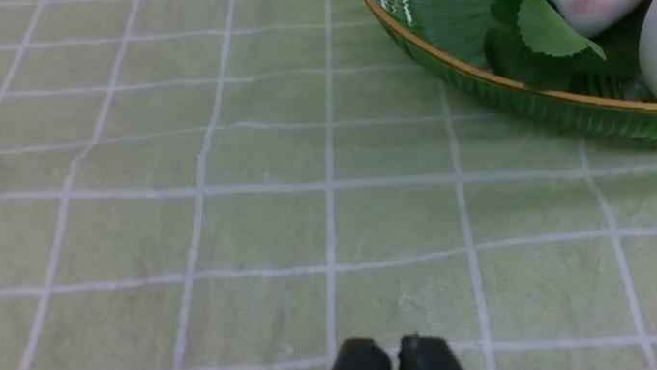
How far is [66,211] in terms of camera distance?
32.0cm

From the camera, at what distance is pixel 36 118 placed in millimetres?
368

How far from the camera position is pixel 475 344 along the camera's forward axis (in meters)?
0.26

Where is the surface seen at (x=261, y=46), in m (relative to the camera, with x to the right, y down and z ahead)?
(-0.030, -0.062, 0.394)

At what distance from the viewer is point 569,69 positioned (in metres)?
0.31

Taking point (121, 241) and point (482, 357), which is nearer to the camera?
point (482, 357)

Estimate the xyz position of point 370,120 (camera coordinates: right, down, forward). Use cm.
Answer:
(1.7, -2.6, 34.7)

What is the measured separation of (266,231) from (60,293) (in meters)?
0.07

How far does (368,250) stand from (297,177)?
0.150 ft

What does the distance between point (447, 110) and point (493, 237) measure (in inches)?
2.85

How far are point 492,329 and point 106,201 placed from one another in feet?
0.48

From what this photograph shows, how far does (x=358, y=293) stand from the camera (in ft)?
0.93

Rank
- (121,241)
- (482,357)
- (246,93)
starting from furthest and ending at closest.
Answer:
(246,93)
(121,241)
(482,357)

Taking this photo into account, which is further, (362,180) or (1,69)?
(1,69)

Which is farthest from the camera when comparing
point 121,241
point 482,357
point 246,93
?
point 246,93

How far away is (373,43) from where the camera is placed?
0.39 metres

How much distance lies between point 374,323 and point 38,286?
0.11m

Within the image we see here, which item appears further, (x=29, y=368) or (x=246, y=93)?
(x=246, y=93)

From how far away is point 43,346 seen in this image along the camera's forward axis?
0.28 meters

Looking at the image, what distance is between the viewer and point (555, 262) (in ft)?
0.93

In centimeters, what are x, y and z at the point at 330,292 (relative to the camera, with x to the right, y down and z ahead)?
(0.1, 3.5, 28.3)

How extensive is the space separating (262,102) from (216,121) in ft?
0.07

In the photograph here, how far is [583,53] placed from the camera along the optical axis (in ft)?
1.02
